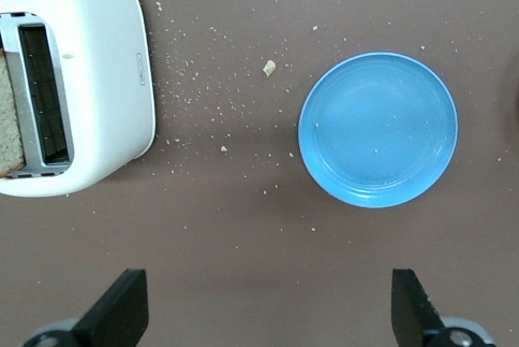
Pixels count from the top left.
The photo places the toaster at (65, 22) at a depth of 359 mm.
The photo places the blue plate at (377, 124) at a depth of 531 mm.
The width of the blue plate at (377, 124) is 198 mm.
